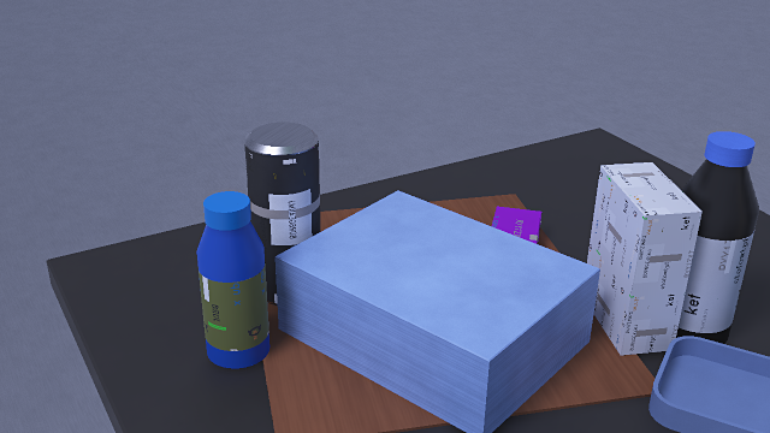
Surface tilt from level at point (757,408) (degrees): 0
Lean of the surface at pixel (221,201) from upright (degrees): 90
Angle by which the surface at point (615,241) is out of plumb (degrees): 0
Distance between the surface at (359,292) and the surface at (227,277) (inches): 3
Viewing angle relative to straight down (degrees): 61
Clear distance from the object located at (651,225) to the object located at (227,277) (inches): 10
